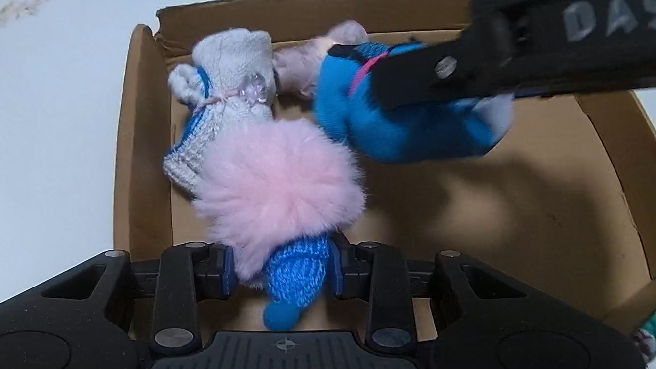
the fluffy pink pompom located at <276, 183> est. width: 5.6cm
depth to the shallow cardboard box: 17.6cm
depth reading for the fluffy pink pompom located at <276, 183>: 12.6cm
